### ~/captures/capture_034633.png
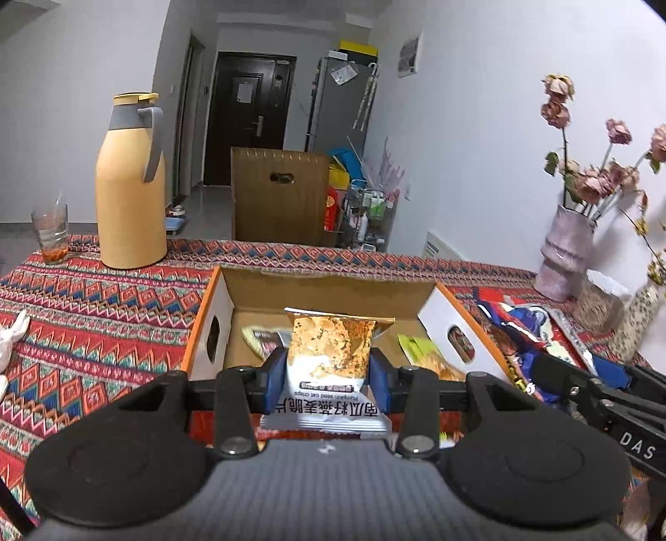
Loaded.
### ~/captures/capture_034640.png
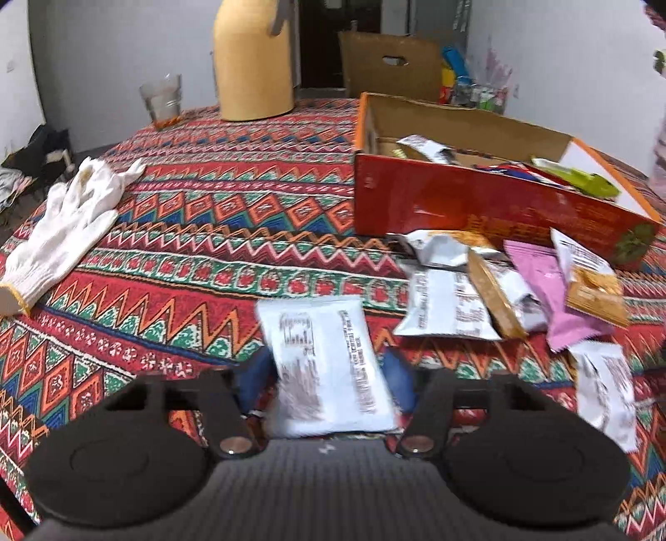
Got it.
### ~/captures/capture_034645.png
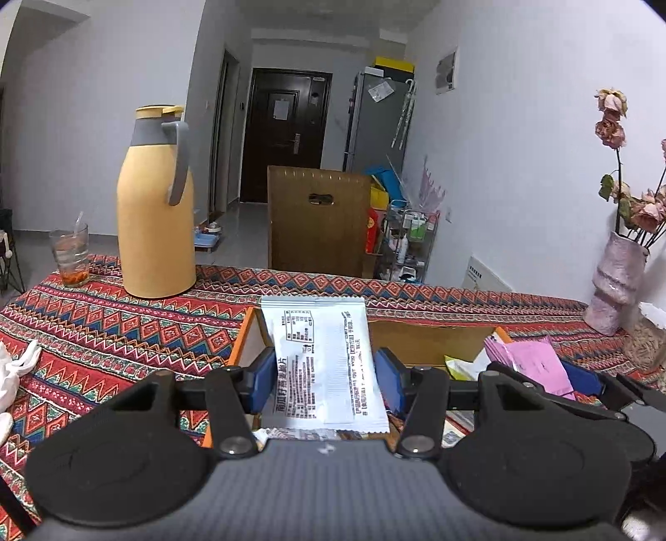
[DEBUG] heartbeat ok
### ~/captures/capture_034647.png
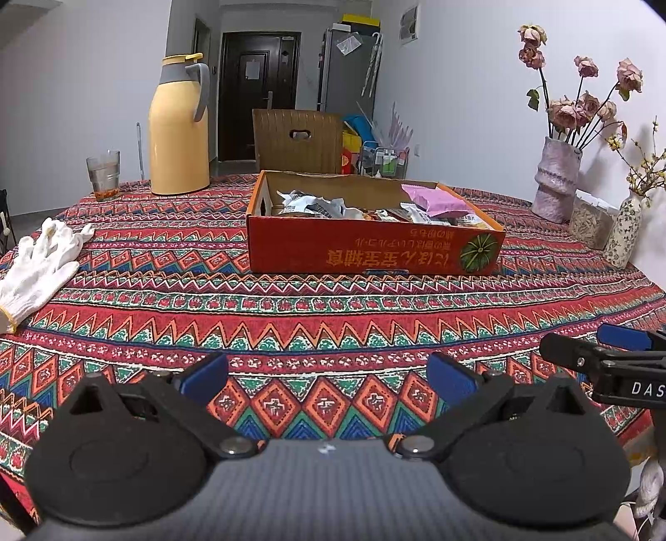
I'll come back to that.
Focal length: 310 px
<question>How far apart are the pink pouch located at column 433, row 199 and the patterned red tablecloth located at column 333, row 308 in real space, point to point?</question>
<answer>20 cm</answer>
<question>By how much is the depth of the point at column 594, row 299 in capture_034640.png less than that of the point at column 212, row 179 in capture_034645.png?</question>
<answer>317 cm</answer>
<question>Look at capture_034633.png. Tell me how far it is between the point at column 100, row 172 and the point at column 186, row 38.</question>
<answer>317 cm</answer>
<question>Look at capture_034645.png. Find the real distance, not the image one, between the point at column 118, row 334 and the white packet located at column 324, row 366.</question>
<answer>36 cm</answer>
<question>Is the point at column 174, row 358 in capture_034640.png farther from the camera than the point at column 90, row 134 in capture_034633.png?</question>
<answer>No</answer>
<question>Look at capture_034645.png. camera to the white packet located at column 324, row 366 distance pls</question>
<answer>15 cm</answer>
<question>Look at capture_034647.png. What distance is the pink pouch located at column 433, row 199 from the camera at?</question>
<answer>38 cm</answer>
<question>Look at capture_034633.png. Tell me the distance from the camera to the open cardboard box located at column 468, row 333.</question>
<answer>37 cm</answer>
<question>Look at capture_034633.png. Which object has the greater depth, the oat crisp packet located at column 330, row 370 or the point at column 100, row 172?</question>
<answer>The point at column 100, row 172</answer>
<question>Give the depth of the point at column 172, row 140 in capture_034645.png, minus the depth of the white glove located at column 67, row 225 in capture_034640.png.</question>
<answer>15 cm</answer>
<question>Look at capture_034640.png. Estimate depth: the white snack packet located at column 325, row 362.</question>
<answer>15 cm</answer>
